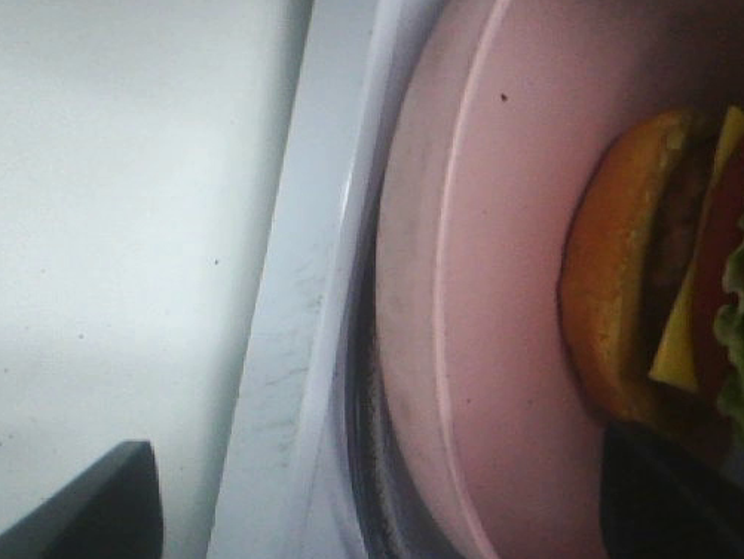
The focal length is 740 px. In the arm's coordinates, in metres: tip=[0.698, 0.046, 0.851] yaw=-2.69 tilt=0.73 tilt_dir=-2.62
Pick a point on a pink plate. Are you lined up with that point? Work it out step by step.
Pink plate: at (492, 332)
Going straight down, the gripper lands at: (105, 317)
Error right in the picture ≈ 0.090 m
Error up in the picture ≈ -0.012 m
Picture right, in the arm's axes = (cos(yaw), sin(yaw)) = (cos(-2.69), sin(-2.69)) = (-0.900, -0.436)
Picture up, in the arm's axes = (-sin(yaw), cos(yaw)) = (0.436, -0.900)
Move = error right · picture right + error up · picture up = 0.090 · (-0.900, -0.436) + (-0.012) · (0.436, -0.900) = (-0.086, -0.028) m
Goal = tip + move = (0.698, 0.046) + (-0.086, -0.028) = (0.612, 0.018) m
Length of the move = √((-0.086)² + (-0.028)²) = 0.090 m
Lined up (within 0.02 m)? 0.090 ≥ 0.02, so no
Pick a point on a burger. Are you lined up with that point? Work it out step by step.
Burger: at (700, 287)
Going straight down, the gripper lands at: (105, 317)
Error right in the picture ≈ 0.120 m
Error up in the picture ≈ 0.006 m
Picture right, in the arm's axes = (cos(yaw), sin(yaw)) = (cos(-2.69), sin(-2.69)) = (-0.900, -0.436)
Picture up, in the arm's axes = (-sin(yaw), cos(yaw)) = (0.436, -0.900)
Move = error right · picture right + error up · picture up = 0.120 · (-0.900, -0.436) + 0.006 · (0.436, -0.900) = (-0.105, -0.058) m
Goal = tip + move = (0.698, 0.046) + (-0.105, -0.058) = (0.593, -0.012) m
Length of the move = √((-0.105)² + (-0.058)²) = 0.120 m
Lined up (within 0.02 m)? 0.120 ≥ 0.02, so no
